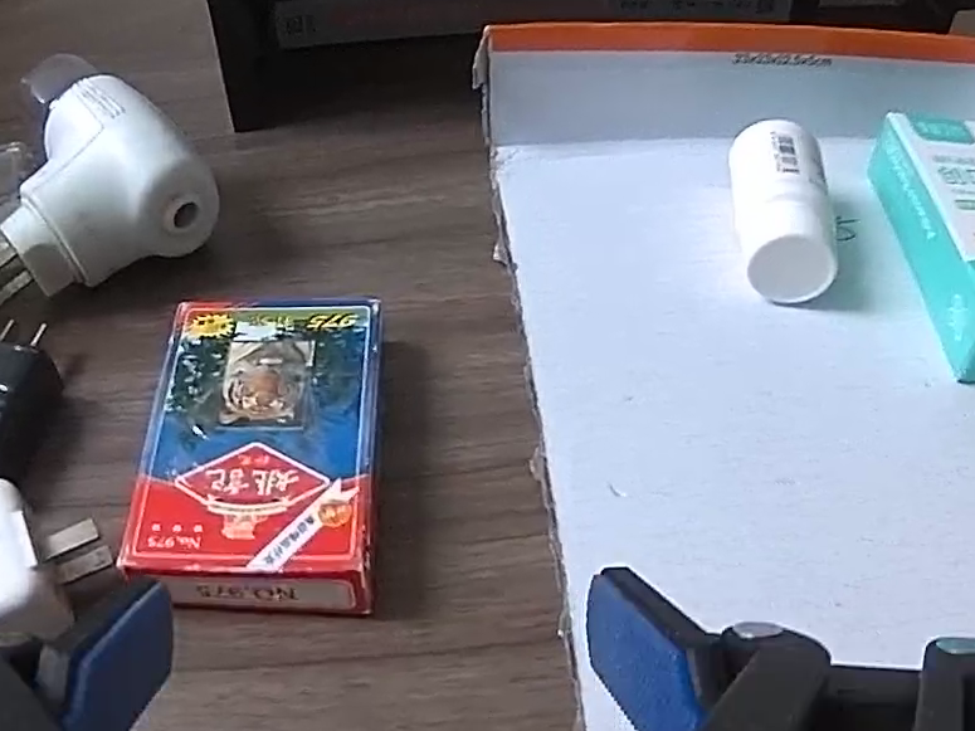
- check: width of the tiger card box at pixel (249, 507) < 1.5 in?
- no
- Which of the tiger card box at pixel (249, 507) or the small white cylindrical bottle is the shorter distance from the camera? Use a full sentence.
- From the camera's viewpoint, the closer of the tiger card box at pixel (249, 507) and the small white cylindrical bottle is the tiger card box.
